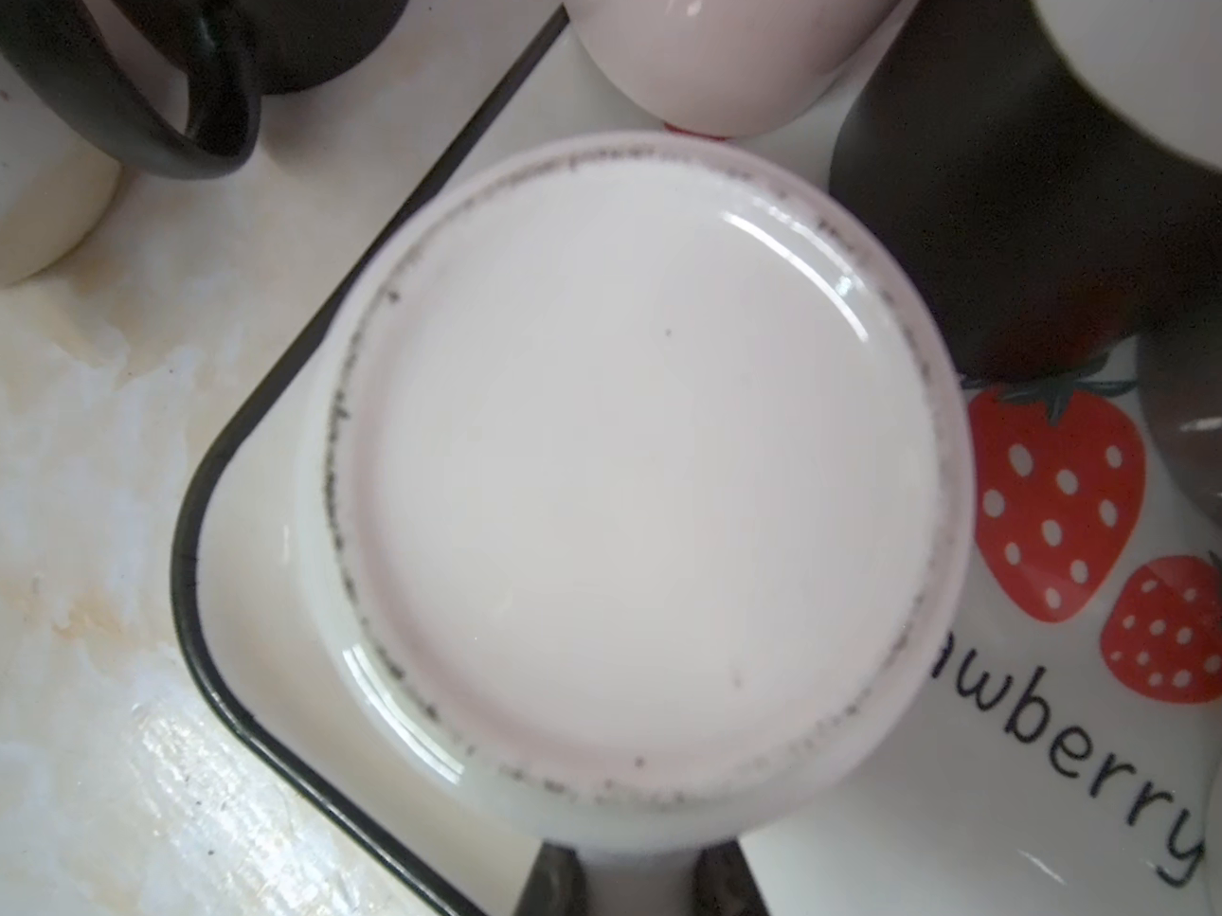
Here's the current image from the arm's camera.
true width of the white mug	2.8 in.
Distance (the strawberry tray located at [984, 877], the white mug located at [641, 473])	5.3 in.
